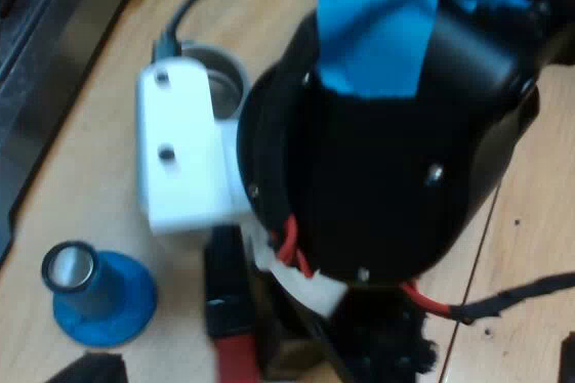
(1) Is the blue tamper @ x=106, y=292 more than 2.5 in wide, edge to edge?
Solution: no
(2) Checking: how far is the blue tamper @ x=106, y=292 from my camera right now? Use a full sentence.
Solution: The blue tamper @ x=106, y=292 is at a depth of 284 mm.
